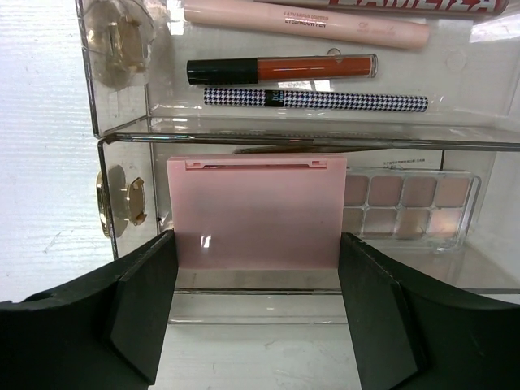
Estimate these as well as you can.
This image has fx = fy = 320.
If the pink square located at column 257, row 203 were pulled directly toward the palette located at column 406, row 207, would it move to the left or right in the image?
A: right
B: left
A: right
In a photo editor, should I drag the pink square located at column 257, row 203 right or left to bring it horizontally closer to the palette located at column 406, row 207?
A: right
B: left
A: right
